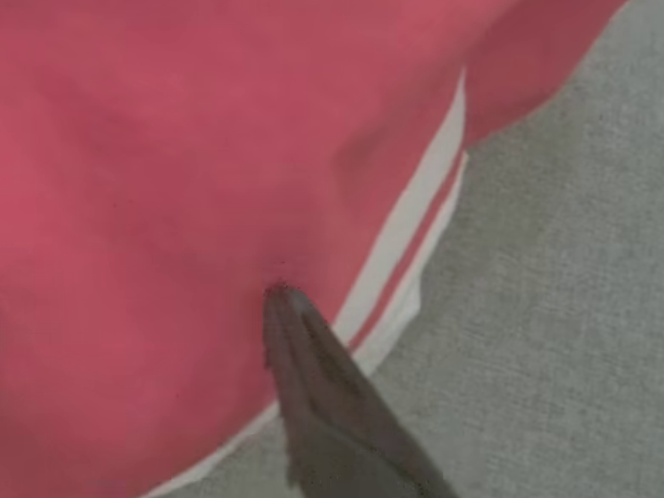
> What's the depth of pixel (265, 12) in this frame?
About 9.2 cm from the camera.
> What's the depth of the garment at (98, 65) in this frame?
About 9.3 cm from the camera.
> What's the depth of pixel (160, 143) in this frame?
About 9.6 cm from the camera.
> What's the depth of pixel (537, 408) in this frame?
About 19.6 cm from the camera.
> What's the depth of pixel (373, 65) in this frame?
About 9.6 cm from the camera.
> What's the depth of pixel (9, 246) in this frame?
About 9.6 cm from the camera.
